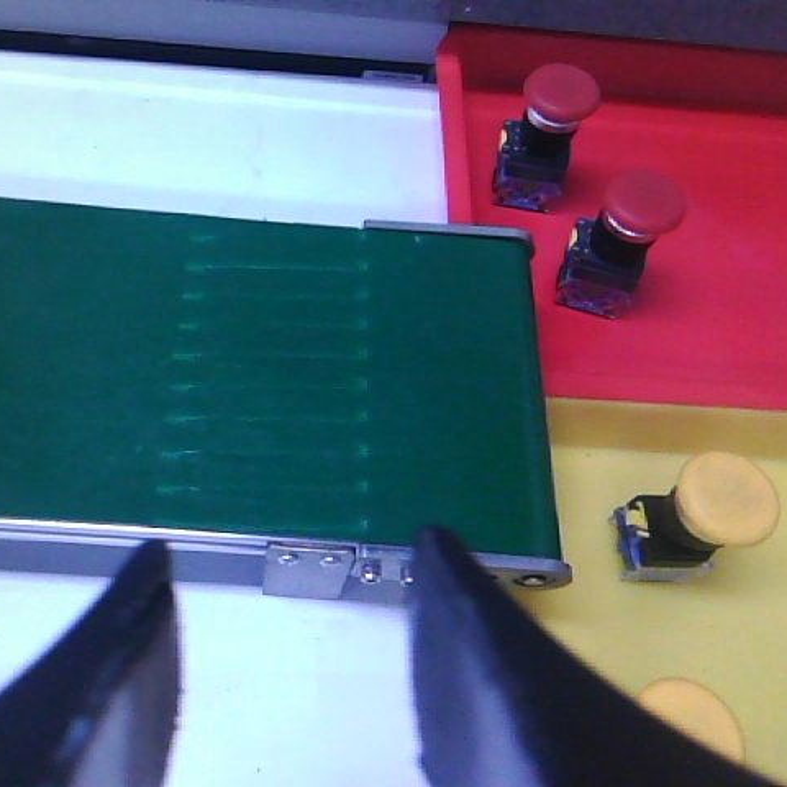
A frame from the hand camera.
**Question:** how far ahead of the gripper tips is the red button at pixel 561,90 along its axis
Give it in centimeters. Roughly is fine. Answer in a sentence.
**Answer:** The forward offset of the red button at pixel 561,90 from the gripper's fingertips along the tool axis is 33 cm.

**Question:** How far sideways must you move the gripper to be aligned with the red button at pixel 561,90? Give it in centimeters. Roughly is fine. Answer in a sentence.
**Answer:** Measured sideways from the fingers, the position of the red button at pixel 561,90 is 13 cm right.

**Question:** What move do the gripper fingers need, in their own frame, to reach the yellow tray at pixel 736,630? Give it in centimeters. Roughly is fine. Answer in a sentence.
**Answer:** In the end effector's own frame, reaching the yellow tray at pixel 736,630 takes a move of 19 cm right, 16 cm down and 20 cm forward.

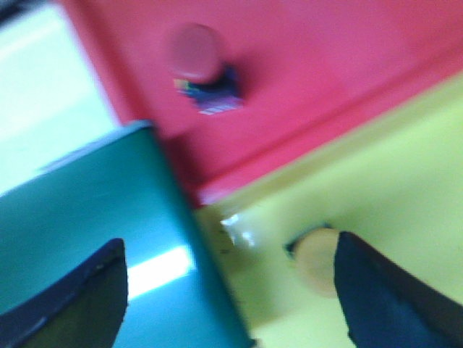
**Question:** how far ahead of the gripper tips is the red tray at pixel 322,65 along its axis
Give it in centimeters. Roughly is fine. Answer in a sentence.
**Answer:** The forward offset of the red tray from the gripper's fingertips along the tool axis is 20 cm.

**Question:** How far sideways must you move the gripper to be aligned with the red tray? Give it in centimeters. Roughly is fine. Answer in a sentence.
**Answer:** Measured sideways from the fingers, the position of the red tray is 7 cm right.

